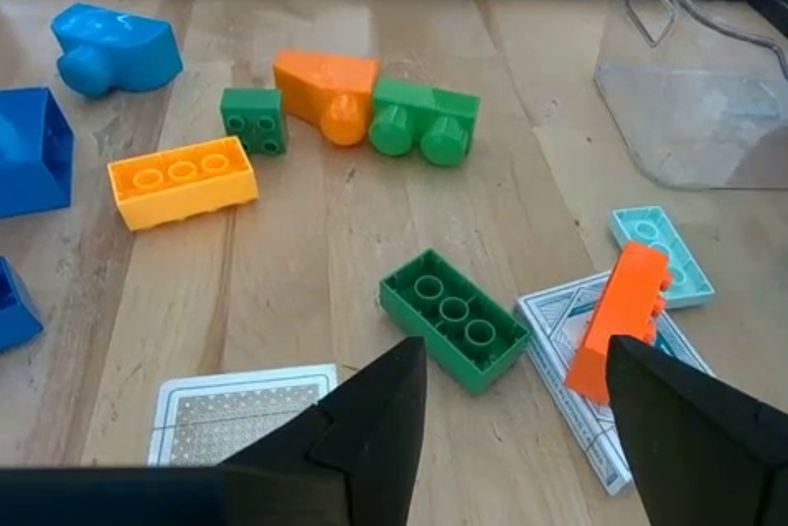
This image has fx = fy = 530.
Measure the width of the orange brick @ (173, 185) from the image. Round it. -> ~0.04 metres
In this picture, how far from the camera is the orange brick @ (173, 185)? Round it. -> ~0.26 metres
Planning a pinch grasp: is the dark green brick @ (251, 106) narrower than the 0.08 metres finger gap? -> yes
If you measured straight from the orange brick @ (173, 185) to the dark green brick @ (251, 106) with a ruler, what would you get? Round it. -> ~0.06 metres
